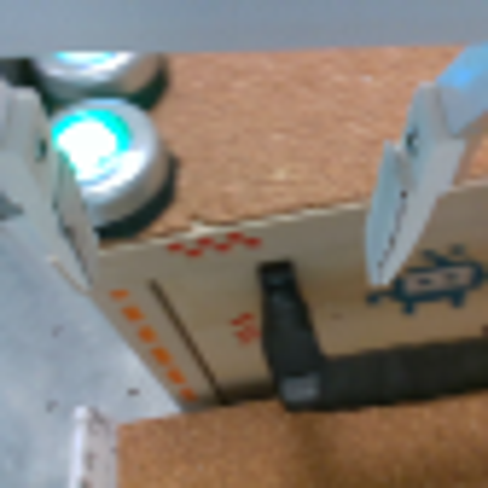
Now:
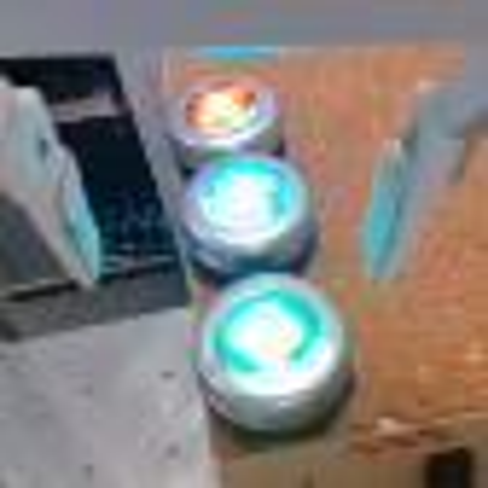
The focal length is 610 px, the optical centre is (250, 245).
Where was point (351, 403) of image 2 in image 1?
[170, 211]
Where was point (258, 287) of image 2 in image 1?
[87, 109]
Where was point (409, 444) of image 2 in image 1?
[224, 247]
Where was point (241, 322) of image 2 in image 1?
[65, 135]
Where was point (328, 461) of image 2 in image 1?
[157, 264]
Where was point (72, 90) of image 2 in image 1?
out of view
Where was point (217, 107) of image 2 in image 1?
out of view
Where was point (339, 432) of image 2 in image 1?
[156, 233]
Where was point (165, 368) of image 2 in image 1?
hidden
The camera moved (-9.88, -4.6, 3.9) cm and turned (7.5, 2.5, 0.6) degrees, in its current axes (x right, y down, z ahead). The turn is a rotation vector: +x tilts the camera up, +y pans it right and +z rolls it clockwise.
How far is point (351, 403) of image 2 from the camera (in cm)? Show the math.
Match in image 1: (170, 211)
Lens distortion: small
Corrected for the turn = (170, 211) rotated by (-7.5, -2.5, -0.6) degrees = (143, 292)
Shift in x = 143 − 351 = -208 px
Pixels from centre = 143 − 250 = -107 px
Depth = (focal length × move right − pixels from centre × move ahead) ÷ shift = (610 × (-9.88) − (-107) × 3.9) ÷ (-208) = (-6026.8 − (-417.3)) ÷ (-208) = -5609.5 ÷ (-208) = 27.0 cm
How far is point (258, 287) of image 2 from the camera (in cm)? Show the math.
Match in image 1: (87, 109)
Lens distortion: small
Corrected for the turn = (87, 109) rotated by (-7.5, -2.5, -0.6) degrees = (61, 192)
Shift in x = 61 − 258 = -197 px
Pixels from centre = 61 − 250 = -189 px
Depth = (focal length × move right − pixels from centre × move ahead) ÷ shift = (610 × (-9.88) − (-189) × 3.9) ÷ (-197) = (-6026.8 − (-737.1)) ÷ (-197) = -5289.7 ÷ (-197) = 26.9 cm
